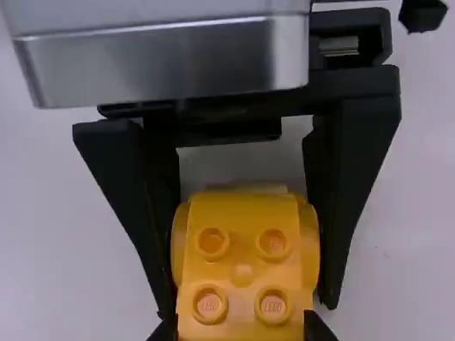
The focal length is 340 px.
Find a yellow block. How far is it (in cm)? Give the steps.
Position in the image: (245, 244)
Edge pixels: (177, 300), (312, 300)
Span in pixels = 312 - 177 = 135 px
True span ≈ 3.6 cm
Distance = focal length × true span / span in pixels = 340 × 3.6 / 135 = 9.1 cm
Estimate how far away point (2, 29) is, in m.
0.232
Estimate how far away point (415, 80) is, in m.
0.196
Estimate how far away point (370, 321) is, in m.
0.137
